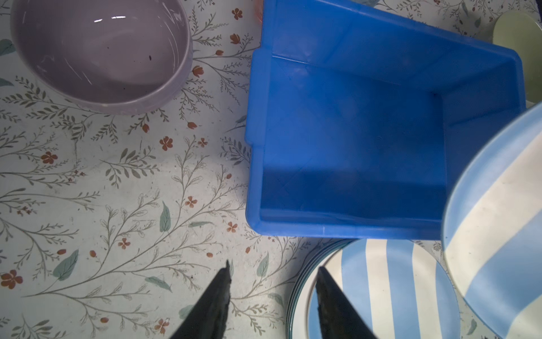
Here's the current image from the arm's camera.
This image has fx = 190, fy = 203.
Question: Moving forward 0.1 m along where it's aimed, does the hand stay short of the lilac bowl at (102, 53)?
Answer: yes

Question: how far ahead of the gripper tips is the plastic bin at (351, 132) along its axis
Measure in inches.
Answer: 9.2 in

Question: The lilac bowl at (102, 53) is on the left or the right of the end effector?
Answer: left

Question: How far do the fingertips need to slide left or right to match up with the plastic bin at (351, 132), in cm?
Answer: right 13.2 cm

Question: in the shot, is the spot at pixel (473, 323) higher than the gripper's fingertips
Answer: no

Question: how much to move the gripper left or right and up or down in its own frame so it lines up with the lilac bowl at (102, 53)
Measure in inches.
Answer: left 8.5 in / up 4.1 in

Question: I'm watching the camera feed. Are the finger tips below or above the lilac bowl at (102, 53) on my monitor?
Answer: below

